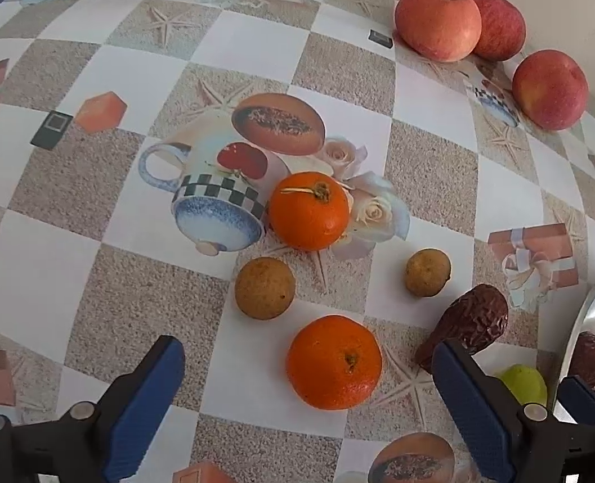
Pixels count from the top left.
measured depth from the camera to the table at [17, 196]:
13.9 cm
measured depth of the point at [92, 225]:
14.7 cm
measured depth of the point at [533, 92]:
23.1 cm
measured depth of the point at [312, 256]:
16.8 cm
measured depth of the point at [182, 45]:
18.9 cm
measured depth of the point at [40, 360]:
12.0 cm
